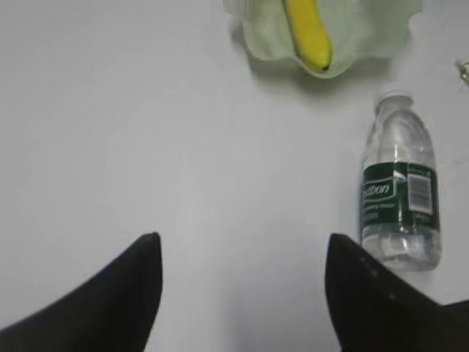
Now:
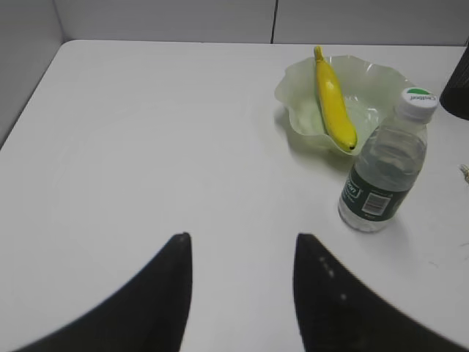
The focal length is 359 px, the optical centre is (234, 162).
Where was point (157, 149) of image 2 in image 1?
[93, 103]
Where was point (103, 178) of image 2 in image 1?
[35, 155]
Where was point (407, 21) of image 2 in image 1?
out of view
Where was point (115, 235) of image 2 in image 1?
[65, 226]
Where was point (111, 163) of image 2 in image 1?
[40, 133]
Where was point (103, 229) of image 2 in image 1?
[50, 222]
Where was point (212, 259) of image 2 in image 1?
[180, 234]
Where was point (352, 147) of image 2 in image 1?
[327, 67]
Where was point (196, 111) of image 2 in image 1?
[131, 40]
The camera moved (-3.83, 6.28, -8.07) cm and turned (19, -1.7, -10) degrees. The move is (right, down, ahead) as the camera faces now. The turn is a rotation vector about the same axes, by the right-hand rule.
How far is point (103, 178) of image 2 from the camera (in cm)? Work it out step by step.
In image 1: (35, 155)
Lens distortion: small
Without the rotation = (35, 155) rotated by (-19, 1.7, 10) degrees = (36, 241)
Shift in x = 36 - 103 = -67 px
Pixels from centre = 36 - 234 = -198 px
Depth = (focal length · move right - pixels from centre · move ahead) / shift = (359 · (-3.83) - (-198) · (-8.07)) / (-67) = (-1374.97 - 1597.86) / (-67) = -2972.83 / (-67) = 44.4 cm
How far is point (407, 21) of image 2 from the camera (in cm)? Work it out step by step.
In image 1: out of view, so can't triangulate
Depth by eye ≈ 68.7 cm
